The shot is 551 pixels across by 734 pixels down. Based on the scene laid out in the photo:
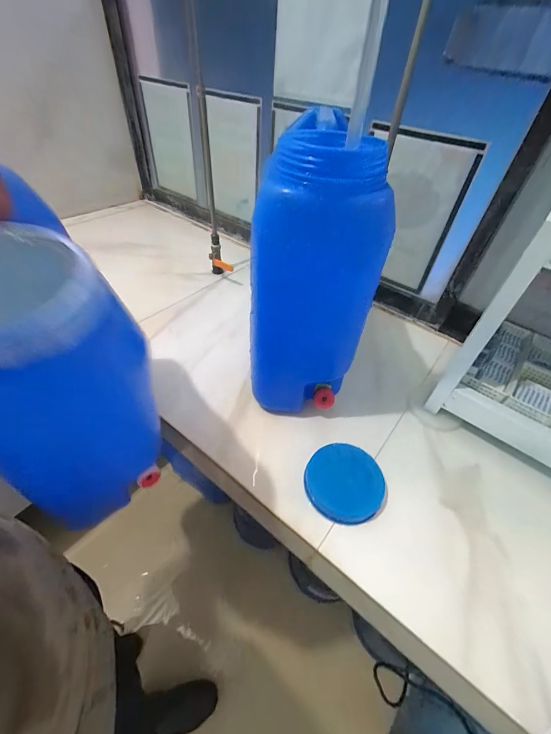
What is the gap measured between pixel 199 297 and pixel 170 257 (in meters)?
0.261

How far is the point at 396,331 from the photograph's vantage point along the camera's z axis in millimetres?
849

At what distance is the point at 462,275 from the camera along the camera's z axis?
698 mm

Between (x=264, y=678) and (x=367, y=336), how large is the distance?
122.9cm

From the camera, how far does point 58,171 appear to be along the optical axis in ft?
3.677

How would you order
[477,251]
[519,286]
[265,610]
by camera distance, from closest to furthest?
1. [519,286]
2. [477,251]
3. [265,610]

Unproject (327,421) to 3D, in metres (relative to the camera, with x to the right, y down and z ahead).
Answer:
(0.097, 0.100, 0.582)

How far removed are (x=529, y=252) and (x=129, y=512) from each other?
1573 mm

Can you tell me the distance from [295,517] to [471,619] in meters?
0.254

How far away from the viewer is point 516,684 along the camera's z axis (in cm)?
35.4

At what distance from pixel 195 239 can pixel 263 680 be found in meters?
1.559

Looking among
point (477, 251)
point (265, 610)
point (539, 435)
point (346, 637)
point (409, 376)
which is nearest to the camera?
point (539, 435)

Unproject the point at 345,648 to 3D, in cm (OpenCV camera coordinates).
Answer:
(24.2, 97.9, 109.5)

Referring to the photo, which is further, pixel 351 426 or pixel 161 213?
pixel 161 213

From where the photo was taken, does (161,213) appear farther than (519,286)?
Yes

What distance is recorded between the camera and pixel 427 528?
0.482 meters

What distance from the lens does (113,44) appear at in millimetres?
1076

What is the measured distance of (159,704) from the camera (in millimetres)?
862

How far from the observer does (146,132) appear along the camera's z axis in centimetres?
108.2

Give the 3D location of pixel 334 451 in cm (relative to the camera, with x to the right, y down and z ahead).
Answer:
(9.8, 14.0, 52.4)

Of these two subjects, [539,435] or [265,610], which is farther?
[265,610]

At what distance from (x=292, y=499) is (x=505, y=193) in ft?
2.182

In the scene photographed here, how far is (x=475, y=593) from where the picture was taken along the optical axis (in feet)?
1.390
